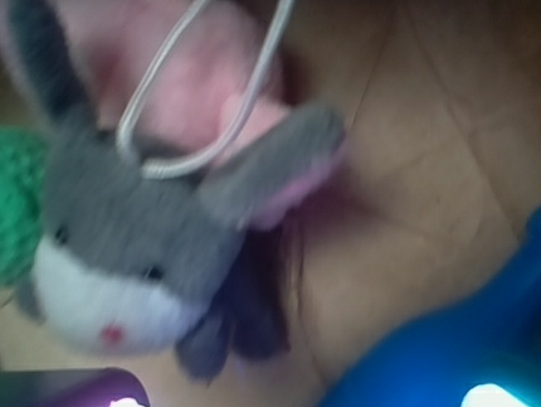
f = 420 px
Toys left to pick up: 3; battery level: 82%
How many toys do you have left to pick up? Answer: 3 toys
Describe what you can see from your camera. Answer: A grey plush toy with long ears and a white muzzle is on a brownish surface, with a white cord looped across it. Something fuzzy and pink is behind it, and a textured green item is at the left edge. Smooth blue and purple shapes with bright lights show at the bottom corners, and the picture is rather blurry.
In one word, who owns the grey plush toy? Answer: Unknown
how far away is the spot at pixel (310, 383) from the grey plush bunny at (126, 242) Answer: ~7.5 centimetres
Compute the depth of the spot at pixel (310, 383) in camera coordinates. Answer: ~12.6 centimetres
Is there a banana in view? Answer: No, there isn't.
